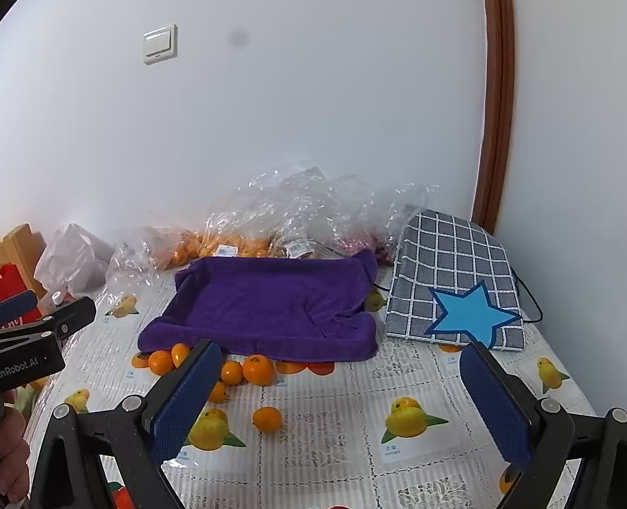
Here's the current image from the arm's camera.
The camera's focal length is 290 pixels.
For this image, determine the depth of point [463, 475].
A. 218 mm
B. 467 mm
A
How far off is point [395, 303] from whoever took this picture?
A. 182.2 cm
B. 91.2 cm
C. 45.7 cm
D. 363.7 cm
C
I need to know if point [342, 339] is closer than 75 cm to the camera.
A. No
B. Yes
B
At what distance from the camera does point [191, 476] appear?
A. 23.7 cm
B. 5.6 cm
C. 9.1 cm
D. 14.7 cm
A
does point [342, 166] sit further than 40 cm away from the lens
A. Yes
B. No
A
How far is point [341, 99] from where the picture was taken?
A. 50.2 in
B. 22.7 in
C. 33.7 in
B
